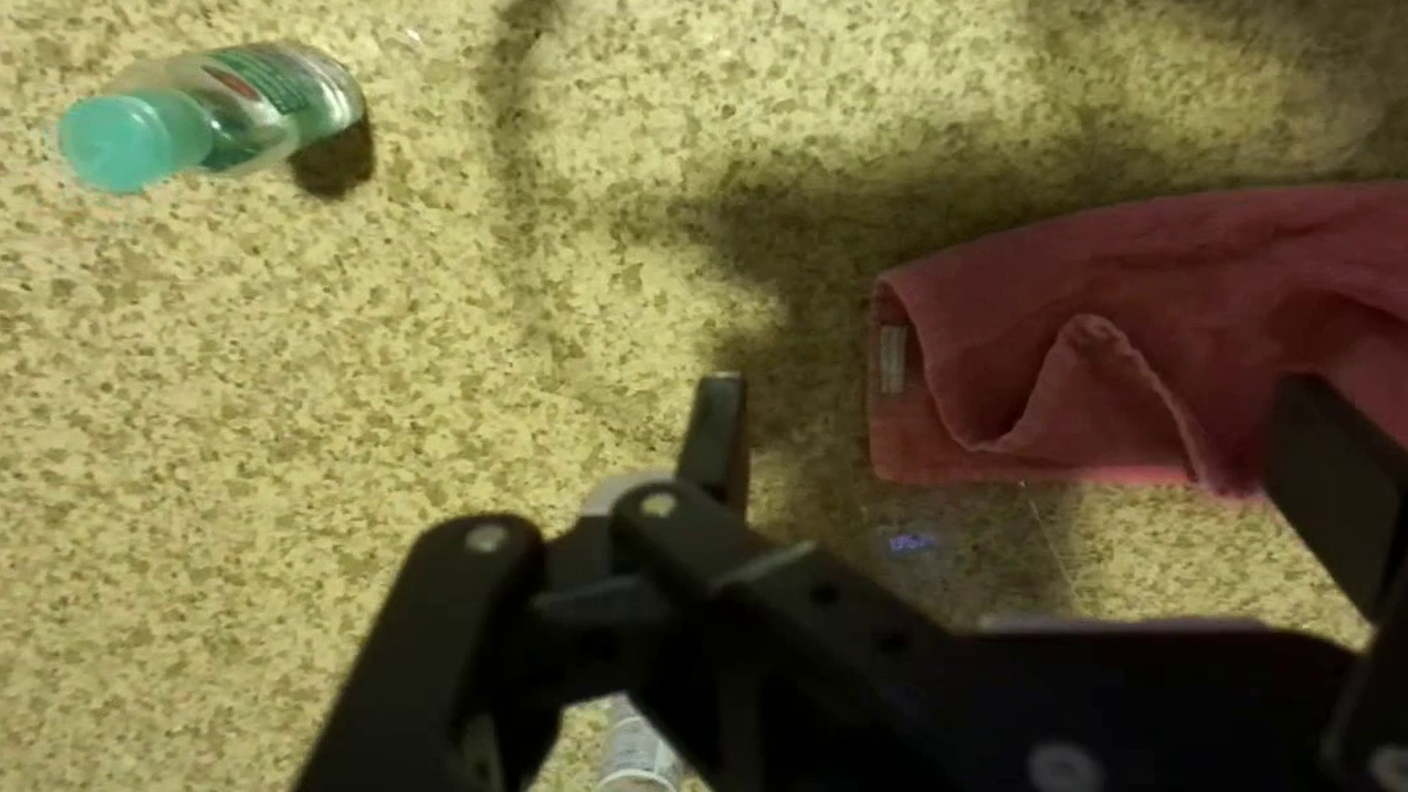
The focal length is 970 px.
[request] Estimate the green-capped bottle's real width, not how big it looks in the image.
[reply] approximately 36 mm
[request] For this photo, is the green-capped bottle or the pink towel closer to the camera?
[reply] the green-capped bottle
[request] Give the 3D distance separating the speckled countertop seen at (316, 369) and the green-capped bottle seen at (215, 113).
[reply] approximately 134 mm
